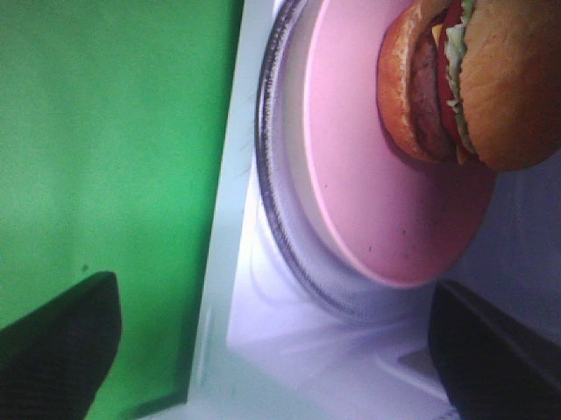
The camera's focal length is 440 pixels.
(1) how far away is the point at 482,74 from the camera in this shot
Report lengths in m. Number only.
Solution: 0.223
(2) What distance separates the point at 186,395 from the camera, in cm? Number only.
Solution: 25.4
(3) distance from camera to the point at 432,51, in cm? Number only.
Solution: 24.8
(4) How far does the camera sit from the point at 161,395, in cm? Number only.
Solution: 24.4
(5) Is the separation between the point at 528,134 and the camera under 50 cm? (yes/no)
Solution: yes
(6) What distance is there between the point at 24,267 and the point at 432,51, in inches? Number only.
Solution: 9.2
